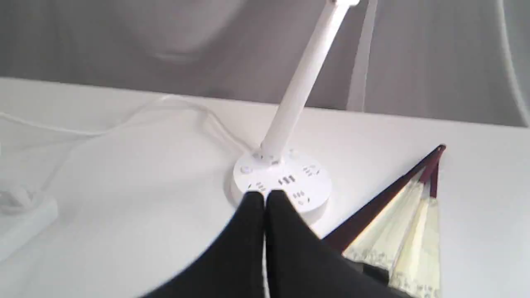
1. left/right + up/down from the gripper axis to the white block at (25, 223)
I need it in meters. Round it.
Left: 0.27 meters; down: 0.18 meters.
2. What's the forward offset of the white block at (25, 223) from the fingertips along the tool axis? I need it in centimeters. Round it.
27 centimeters.
